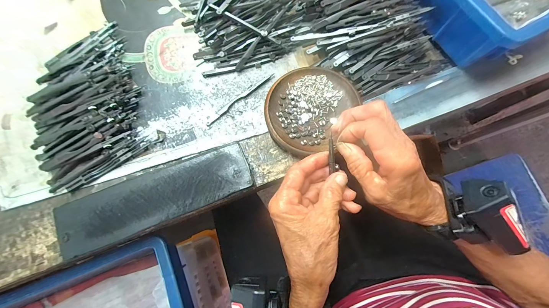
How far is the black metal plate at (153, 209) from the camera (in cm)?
26.3
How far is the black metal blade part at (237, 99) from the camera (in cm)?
30.3
